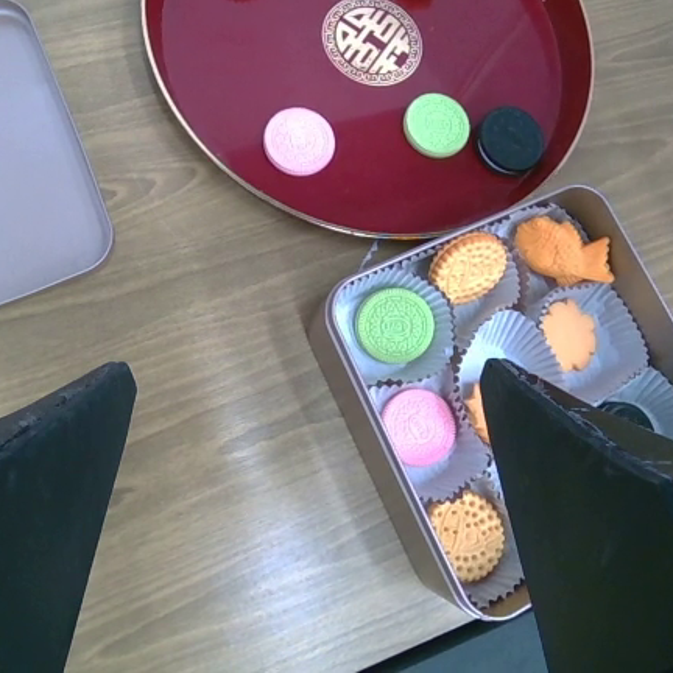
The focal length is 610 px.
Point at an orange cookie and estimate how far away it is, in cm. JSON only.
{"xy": [567, 329], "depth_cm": 37.0}
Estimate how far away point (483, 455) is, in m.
0.337
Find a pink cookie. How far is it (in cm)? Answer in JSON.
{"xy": [419, 422], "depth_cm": 34.6}
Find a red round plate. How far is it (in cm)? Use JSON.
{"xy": [332, 38], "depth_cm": 40.8}
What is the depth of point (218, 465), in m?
0.337
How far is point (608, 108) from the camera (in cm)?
43.9
